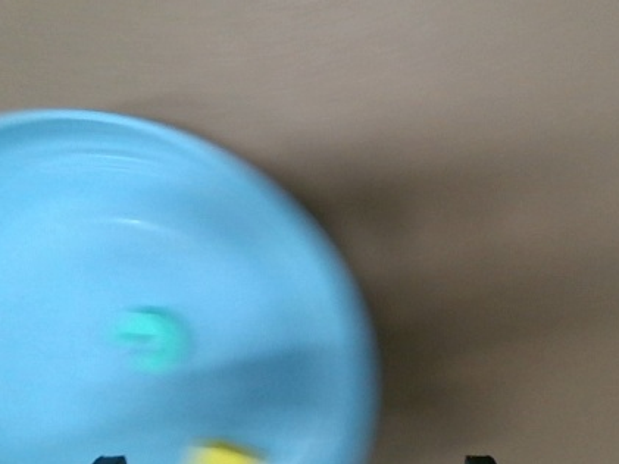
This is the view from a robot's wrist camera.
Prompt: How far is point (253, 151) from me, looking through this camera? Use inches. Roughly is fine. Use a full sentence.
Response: Point (253, 151) appears at a camera distance of 8 inches.

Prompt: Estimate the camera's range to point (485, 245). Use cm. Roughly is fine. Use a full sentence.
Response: The estimated depth of point (485, 245) from the camera is 21 centimetres.

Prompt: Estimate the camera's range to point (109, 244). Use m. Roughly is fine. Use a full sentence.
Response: In camera coordinates, point (109, 244) has a depth of 0.22 metres.

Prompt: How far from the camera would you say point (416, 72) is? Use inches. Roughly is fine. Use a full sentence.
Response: The depth of point (416, 72) is 8 inches.

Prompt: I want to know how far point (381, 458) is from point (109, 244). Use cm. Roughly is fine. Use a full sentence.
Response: Taking depth into account, point (381, 458) and point (109, 244) are 14 centimetres apart.

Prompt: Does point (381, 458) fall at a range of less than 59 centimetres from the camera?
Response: yes

